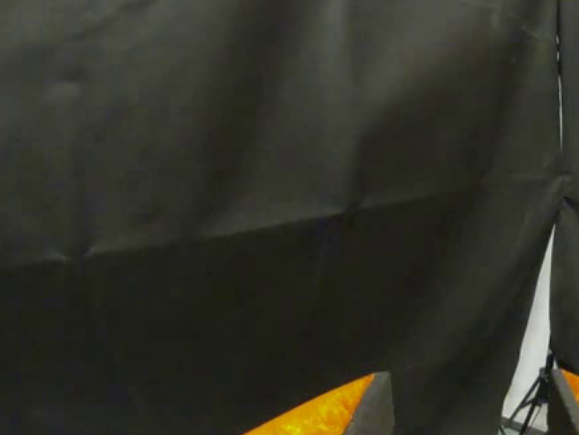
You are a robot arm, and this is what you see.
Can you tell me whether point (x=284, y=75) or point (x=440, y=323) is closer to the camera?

Point (x=284, y=75).

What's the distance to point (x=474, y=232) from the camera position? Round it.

0.80 m.

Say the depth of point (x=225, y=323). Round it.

0.52 m.

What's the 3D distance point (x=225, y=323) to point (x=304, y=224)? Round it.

0.18 m.

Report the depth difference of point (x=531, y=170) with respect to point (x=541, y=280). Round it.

-0.17 m.

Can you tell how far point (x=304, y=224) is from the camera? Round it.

0.55 m.

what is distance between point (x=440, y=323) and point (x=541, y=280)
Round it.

0.45 m.

